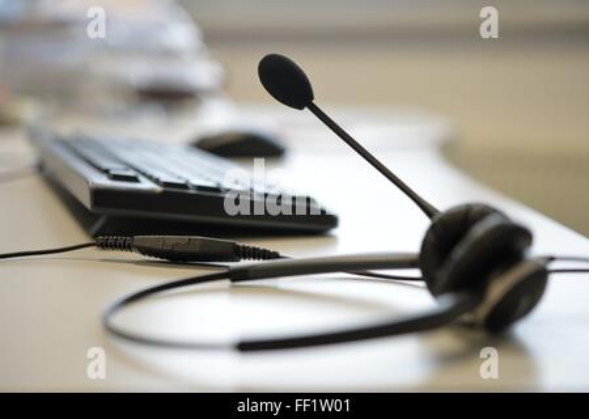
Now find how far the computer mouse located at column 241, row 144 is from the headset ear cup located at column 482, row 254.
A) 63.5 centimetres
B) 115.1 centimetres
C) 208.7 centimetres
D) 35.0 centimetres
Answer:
A
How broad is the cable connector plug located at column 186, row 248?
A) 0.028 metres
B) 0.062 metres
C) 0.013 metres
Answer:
C
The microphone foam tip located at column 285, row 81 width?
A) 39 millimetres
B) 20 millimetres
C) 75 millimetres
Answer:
B
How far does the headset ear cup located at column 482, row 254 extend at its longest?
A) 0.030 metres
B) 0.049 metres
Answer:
B
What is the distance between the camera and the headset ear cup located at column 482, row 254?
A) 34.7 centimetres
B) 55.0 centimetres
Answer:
B
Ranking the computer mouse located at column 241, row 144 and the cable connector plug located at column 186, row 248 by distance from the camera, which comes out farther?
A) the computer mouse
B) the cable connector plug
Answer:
A
